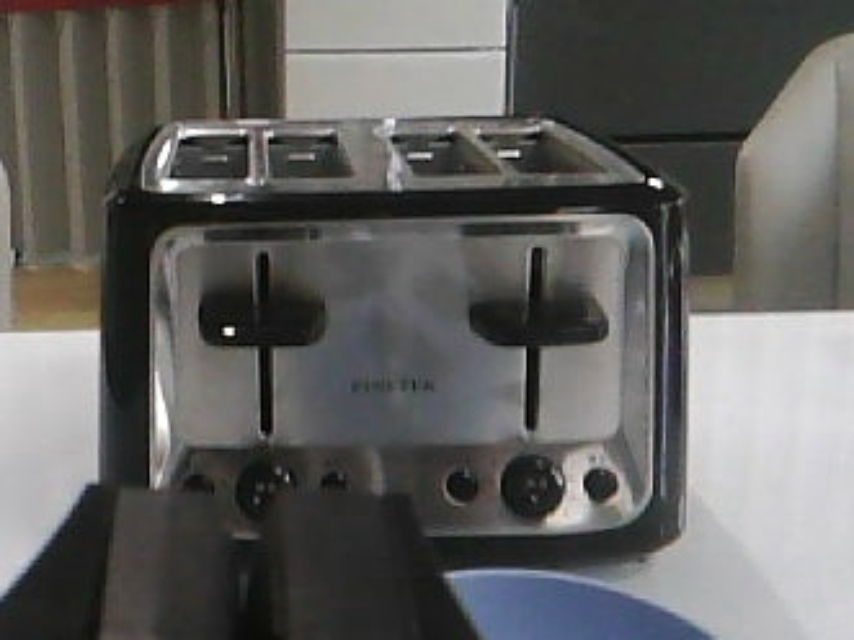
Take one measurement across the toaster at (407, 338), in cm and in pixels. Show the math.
Real size: about 25.0 cm
Edge pixels: (101, 338), (685, 338)
Size in the image = 685 - 101 = 584 px
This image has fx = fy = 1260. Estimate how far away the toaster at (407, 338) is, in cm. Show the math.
Depth = focal length * real size / size in the image = 1260 * 25.0 / 584 = 53.9 cm
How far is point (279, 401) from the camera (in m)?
0.550
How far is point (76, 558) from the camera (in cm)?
10.4
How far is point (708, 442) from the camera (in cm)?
72.3
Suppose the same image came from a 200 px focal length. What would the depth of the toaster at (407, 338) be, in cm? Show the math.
Depth = focal length * real size / size in the image = 200 * 25.0 / 584 = 8.6 cm
